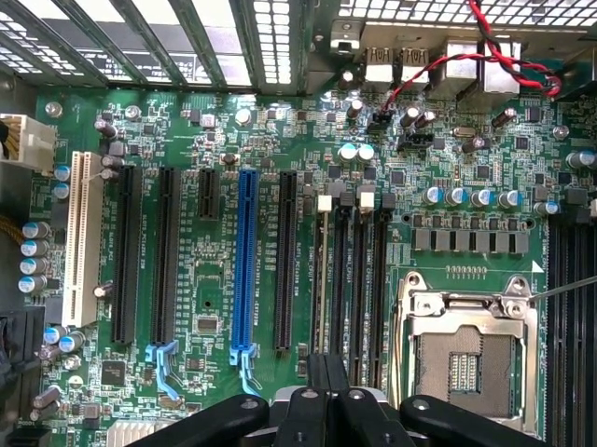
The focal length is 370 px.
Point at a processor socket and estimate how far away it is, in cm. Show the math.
Position in the image: (465, 349)
Edges: (394, 350), (536, 354)
Apparent span = √((536 - 394)² + (354 - 350)²) = 142 px
Actual span ≈ 7.6 cm
Distance from the camera = focal length · actual span / apparent span = 370 · 7.6 / 142 = 19.8 cm
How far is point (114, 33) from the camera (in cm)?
14.9
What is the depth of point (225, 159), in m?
0.192
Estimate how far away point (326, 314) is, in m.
0.191
